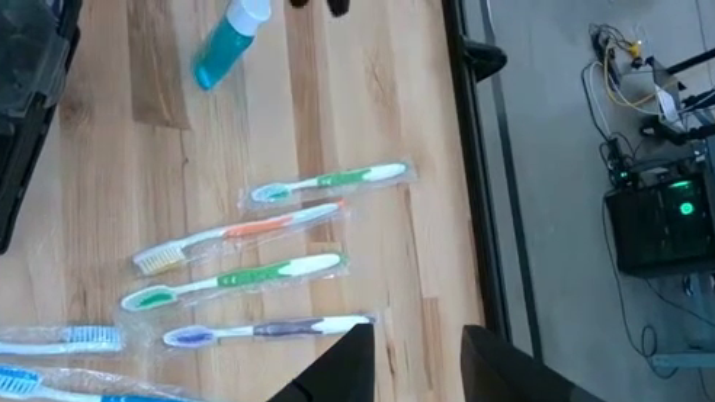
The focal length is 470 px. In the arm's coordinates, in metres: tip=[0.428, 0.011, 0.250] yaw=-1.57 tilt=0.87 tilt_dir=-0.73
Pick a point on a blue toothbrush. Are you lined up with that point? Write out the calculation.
Blue toothbrush: pixel (6, 382)
Spot straight below the gripper: (141, 367)
Offset right in the image ~ -0.070 m
Offset up in the image ~ -0.010 m
Image right, in the arm's axes = (cos(yaw), sin(yaw)) = (cos(-1.57), sin(-1.57)) = (0.001, -1.000)
Image up, in the arm's axes = (-sin(yaw), cos(yaw)) = (1.000, 0.001)
Move = offset right * image right + offset up * image up = -0.070 * (0.001, -1.000) + (-0.010) * (1.000, 0.001) = (-0.010, 0.070) m
Target = tip + move = (0.428, 0.011) + (-0.010, 0.070) = (0.418, 0.081) m
Length of the move = sqrt((-0.010)**2 + 0.070**2) = 0.071 m
Lined up (within 0.02 m)? 0.071 >= 0.02, so no
